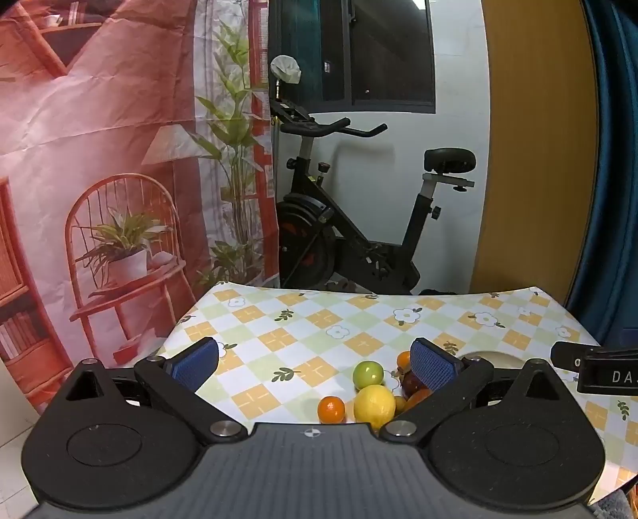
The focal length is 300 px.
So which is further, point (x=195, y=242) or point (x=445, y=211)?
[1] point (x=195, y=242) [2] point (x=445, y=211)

[2] point (x=445, y=211)

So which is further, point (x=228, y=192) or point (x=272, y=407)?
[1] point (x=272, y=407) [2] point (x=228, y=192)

[2] point (x=228, y=192)

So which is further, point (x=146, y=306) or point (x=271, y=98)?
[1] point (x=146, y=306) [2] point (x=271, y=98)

[2] point (x=271, y=98)

